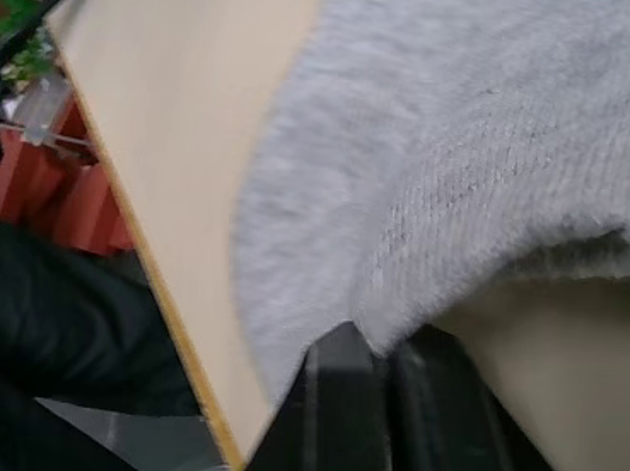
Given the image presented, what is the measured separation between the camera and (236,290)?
0.413 ft

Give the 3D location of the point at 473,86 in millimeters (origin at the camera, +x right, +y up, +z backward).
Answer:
(24, 23, -103)

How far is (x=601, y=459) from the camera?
0.087m

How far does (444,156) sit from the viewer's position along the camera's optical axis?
0.093 meters

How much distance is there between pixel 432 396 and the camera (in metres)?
0.069

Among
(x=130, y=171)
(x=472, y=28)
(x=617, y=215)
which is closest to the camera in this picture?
(x=617, y=215)

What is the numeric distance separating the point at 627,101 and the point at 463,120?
24mm

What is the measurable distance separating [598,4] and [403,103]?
0.113ft

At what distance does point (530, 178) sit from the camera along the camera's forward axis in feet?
0.254

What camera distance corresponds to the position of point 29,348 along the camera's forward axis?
27.38 inches

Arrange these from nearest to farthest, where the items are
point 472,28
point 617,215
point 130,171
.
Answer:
1. point 617,215
2. point 472,28
3. point 130,171

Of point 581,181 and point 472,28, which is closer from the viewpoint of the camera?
point 581,181

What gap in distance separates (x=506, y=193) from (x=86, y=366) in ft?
2.414

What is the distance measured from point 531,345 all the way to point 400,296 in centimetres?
2.3

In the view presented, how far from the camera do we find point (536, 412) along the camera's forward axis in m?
0.090

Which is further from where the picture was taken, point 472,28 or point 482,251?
point 472,28

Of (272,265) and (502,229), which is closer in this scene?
(502,229)

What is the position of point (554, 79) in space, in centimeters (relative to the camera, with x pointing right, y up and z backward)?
(3.2, 2.1, -8.9)

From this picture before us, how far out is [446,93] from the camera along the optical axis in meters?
0.108

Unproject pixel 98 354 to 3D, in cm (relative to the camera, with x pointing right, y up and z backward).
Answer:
(-23.8, -13.0, -75.1)

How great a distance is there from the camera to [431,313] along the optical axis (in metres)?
0.079

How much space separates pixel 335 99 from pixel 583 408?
68 mm

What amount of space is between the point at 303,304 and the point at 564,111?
5.2 centimetres
